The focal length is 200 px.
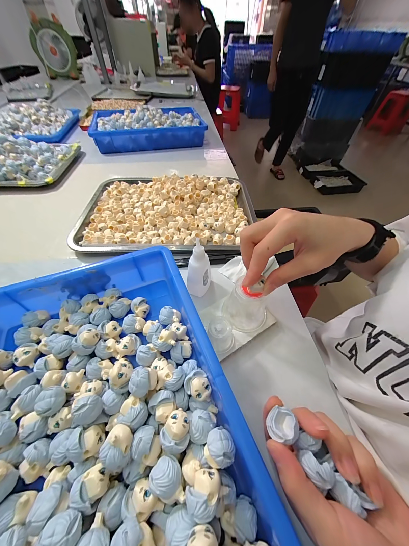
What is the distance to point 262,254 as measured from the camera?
0.190 metres

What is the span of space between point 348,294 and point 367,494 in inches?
13.90

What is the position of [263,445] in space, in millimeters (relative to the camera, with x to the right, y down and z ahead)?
(55, 163, 186)

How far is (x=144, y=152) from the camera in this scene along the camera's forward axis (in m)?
0.647

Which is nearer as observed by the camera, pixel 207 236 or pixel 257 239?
pixel 257 239

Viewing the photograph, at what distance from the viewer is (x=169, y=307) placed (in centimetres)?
25.9

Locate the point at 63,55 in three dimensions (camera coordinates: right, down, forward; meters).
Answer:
(-0.868, -1.335, 1.207)

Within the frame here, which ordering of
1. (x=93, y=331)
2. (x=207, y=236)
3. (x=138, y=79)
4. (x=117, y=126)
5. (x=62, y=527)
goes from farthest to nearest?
(x=138, y=79)
(x=117, y=126)
(x=207, y=236)
(x=93, y=331)
(x=62, y=527)

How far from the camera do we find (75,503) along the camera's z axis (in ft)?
0.458

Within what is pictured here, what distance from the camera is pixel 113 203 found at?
0.425 m

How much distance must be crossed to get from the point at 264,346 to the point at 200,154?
655mm

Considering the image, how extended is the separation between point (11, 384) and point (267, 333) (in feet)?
0.953

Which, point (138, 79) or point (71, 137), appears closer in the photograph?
point (71, 137)

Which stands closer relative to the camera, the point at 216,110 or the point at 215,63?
the point at 215,63

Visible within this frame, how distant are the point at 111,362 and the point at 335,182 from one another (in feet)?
8.110

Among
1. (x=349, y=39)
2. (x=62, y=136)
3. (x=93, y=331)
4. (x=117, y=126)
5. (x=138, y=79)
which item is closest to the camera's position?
(x=93, y=331)

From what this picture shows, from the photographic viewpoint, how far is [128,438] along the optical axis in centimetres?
15.9

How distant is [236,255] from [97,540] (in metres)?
0.321

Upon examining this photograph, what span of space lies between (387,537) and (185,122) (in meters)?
0.864

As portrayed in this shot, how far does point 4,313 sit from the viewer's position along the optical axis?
0.244 meters

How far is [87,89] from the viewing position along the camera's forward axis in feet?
4.167

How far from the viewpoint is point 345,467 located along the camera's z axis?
5.37 inches

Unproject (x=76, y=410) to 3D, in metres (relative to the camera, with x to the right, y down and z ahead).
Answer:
(-0.111, 0.118, 0.169)
